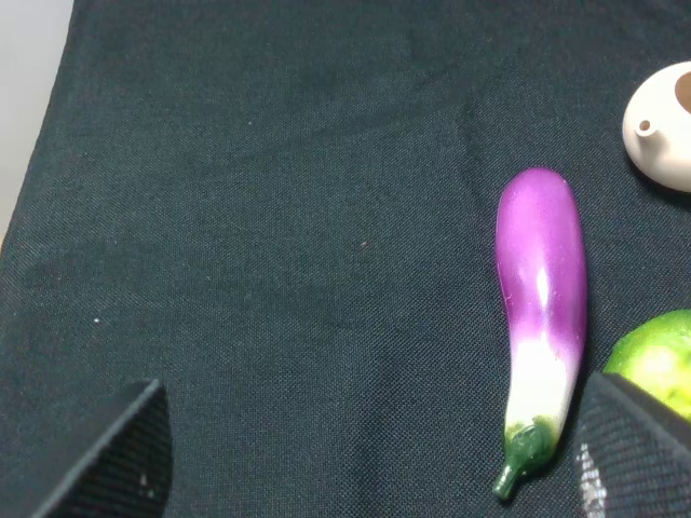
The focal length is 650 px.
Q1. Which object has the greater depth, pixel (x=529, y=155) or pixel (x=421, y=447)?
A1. Pixel (x=529, y=155)

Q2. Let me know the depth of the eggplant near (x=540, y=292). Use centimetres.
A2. 35.9 cm

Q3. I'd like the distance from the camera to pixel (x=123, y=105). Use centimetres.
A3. 49.1 cm

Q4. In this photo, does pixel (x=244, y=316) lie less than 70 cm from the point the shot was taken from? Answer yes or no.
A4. Yes

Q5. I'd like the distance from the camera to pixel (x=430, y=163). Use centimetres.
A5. 45.4 cm

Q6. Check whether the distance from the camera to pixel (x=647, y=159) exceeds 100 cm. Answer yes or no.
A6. No

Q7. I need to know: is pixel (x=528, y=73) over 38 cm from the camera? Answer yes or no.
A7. Yes

